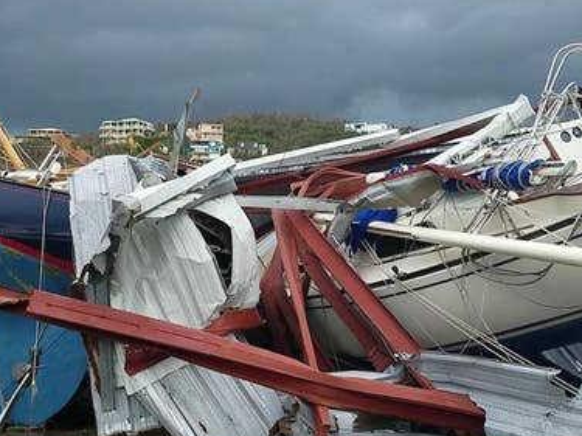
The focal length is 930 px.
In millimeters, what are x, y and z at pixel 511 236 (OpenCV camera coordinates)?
(2432, 206, 10295)

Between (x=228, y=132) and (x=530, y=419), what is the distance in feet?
129

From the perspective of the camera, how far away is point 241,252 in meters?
10.2

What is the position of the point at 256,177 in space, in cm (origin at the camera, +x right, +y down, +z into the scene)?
(-50, -59, 1357)

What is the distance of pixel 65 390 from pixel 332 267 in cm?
373

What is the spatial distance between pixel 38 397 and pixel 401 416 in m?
4.94

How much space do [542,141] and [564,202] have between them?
6.83ft

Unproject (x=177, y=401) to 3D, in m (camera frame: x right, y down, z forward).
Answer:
(-1.10, 1.79, 9.01)

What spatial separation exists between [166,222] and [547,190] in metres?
4.13

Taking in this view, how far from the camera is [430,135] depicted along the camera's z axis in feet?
46.8

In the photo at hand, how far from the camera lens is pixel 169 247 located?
9.72m

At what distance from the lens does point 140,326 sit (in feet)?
27.8

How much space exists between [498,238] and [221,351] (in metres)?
3.12

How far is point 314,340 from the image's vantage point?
11824 mm

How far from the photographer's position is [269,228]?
43.8ft

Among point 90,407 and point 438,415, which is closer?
point 438,415

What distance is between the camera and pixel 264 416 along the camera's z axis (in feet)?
31.1

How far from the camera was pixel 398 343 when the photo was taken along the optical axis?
10280 millimetres

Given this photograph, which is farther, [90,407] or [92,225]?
[90,407]

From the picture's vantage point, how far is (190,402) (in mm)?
9038
